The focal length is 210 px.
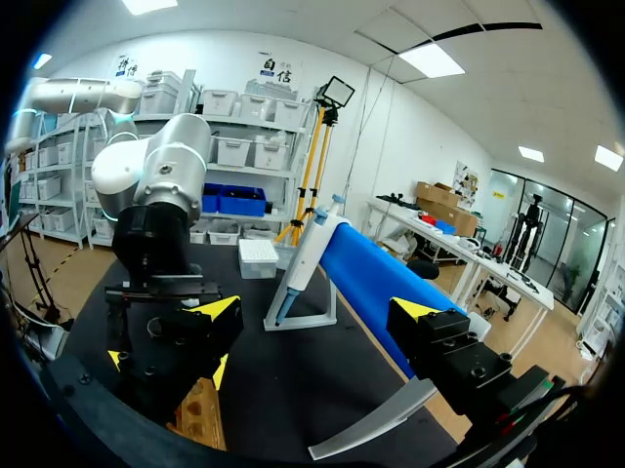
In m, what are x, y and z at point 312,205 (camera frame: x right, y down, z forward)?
(-0.049, -0.234, 2.090)

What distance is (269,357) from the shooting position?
32.2 cm

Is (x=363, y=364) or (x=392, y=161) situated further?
(x=392, y=161)

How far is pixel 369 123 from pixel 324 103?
121.6 centimetres

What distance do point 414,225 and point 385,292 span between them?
1.83 m

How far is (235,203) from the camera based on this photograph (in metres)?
1.64

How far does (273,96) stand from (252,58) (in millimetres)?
586

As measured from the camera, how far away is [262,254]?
1.854 ft

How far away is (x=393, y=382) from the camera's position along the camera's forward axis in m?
0.29

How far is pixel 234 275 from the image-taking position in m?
0.55

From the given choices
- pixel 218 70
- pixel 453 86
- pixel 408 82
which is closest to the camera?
pixel 218 70

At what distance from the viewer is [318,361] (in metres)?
0.33

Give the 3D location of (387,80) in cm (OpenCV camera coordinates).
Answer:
(101.2, -212.8, 227.5)

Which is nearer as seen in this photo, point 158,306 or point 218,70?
point 158,306

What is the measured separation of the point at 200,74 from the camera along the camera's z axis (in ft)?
4.98

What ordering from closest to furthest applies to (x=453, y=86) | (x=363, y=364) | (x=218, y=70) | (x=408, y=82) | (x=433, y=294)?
(x=433, y=294)
(x=363, y=364)
(x=218, y=70)
(x=453, y=86)
(x=408, y=82)

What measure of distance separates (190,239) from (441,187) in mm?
3774

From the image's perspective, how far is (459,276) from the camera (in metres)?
2.59

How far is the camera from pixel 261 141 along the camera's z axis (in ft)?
5.06

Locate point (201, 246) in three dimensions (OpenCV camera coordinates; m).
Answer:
(-0.409, 0.064, 0.650)

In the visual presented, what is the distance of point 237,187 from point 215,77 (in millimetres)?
1336

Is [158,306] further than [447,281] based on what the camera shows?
No

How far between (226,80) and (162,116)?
2.878 feet
